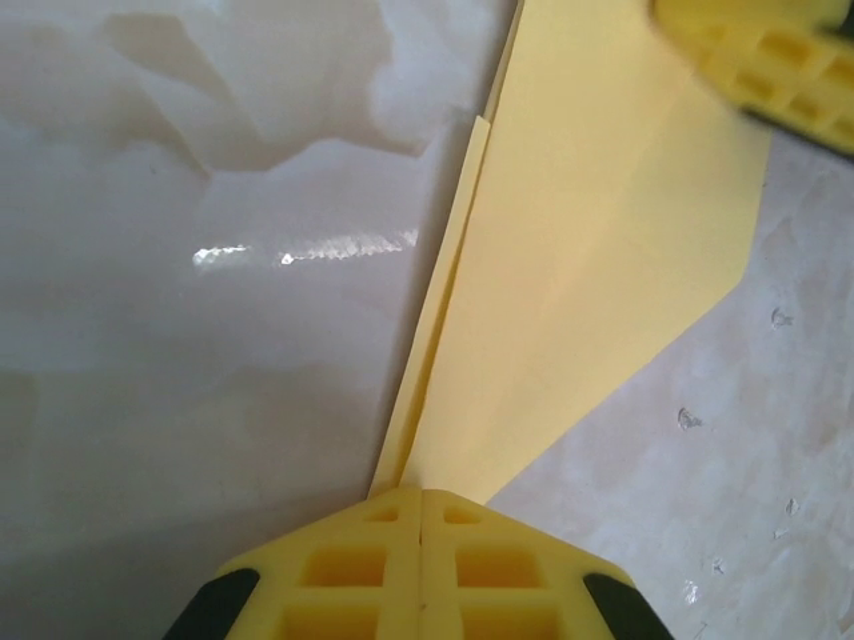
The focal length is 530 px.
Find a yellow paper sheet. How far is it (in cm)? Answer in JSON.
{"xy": [618, 190], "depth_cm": 11.6}
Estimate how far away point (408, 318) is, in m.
0.091
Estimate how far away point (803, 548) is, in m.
0.192
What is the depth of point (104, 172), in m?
0.065
